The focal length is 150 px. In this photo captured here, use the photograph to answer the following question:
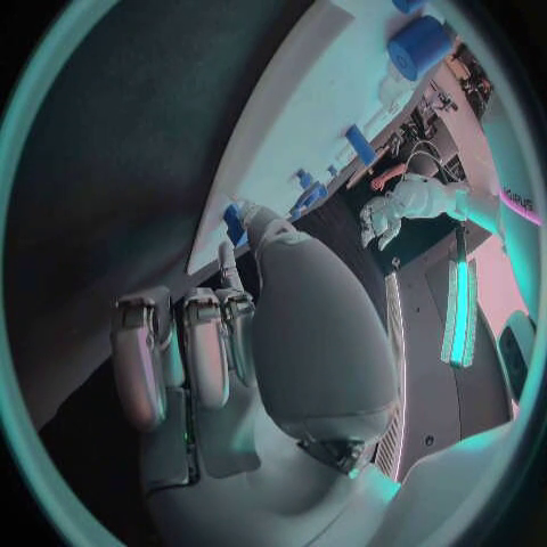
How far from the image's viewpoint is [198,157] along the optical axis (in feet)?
0.240

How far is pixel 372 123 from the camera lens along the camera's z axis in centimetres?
16.7

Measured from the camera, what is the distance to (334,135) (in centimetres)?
11.4

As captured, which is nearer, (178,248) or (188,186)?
(188,186)

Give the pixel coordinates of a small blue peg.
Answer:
(235, 219)

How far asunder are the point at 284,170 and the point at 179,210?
3.29 inches

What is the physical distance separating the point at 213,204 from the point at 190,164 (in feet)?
0.116

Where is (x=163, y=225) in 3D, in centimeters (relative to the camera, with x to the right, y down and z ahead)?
(-7.4, -2.7, 9.2)

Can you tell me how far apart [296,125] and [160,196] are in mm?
86

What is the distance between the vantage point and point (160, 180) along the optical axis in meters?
0.065

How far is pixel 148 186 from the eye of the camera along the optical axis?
0.061 m

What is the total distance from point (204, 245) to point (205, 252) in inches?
0.66

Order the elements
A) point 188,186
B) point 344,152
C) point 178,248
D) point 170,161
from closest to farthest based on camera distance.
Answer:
1. point 170,161
2. point 188,186
3. point 178,248
4. point 344,152

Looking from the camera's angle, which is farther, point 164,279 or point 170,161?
point 164,279

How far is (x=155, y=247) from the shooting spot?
0.101m

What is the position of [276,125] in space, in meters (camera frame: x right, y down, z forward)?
(0.004, -0.060, 0.065)

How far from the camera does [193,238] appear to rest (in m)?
0.137

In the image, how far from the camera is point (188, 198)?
9.3cm
